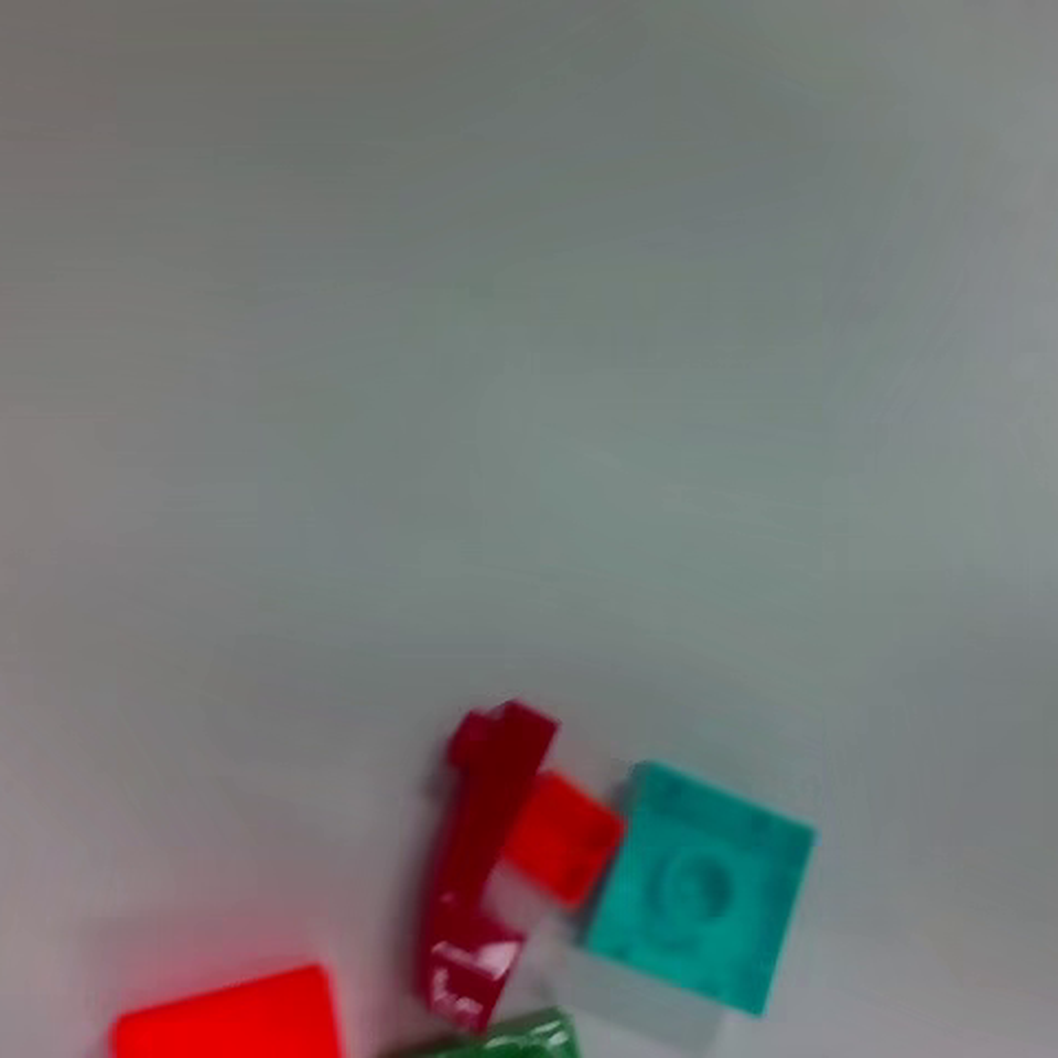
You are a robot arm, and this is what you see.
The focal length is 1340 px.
Operator: Which direction of camera yaw, left or right, would take the blue block near column 695, row 904 farther from the middle of the image?
Robot: left
Operator: Would a sleeve tailored to the small red cube near column 563, row 843 be too loose on the blue block near column 695, row 904?
Robot: no
Operator: Two boxes are each made to snugly fit one item, the small red cube near column 563, row 843 or the blue block near column 695, row 904. Which box is made for the blue block near column 695, row 904, the bigger box or the smaller box?
Robot: the bigger box
